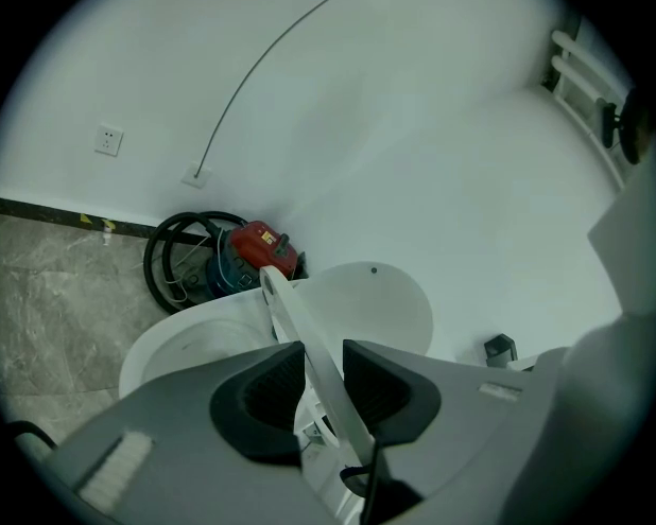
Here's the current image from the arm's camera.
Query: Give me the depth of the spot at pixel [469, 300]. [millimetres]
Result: About 540 millimetres.
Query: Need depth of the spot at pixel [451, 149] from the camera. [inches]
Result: About 23.3 inches.
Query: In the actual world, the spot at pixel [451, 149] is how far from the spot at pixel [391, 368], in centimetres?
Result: About 101.4 centimetres.
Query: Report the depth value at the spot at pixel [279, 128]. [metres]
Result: About 0.444 metres.
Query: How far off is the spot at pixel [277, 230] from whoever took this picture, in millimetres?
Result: About 1008 millimetres.
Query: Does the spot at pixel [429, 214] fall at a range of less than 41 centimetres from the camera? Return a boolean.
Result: False
